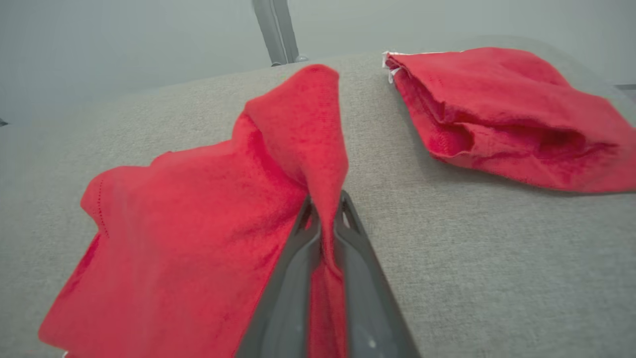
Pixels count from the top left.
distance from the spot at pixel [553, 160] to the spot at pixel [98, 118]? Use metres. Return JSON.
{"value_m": 0.508}

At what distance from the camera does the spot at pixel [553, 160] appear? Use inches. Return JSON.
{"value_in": 6.4}

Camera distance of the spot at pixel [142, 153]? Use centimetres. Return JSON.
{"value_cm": 25.8}

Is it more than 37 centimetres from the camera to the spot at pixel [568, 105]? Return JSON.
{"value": false}

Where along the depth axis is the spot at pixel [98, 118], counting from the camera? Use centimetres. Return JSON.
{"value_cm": 33.6}

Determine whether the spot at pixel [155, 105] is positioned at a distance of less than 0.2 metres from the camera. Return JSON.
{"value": false}

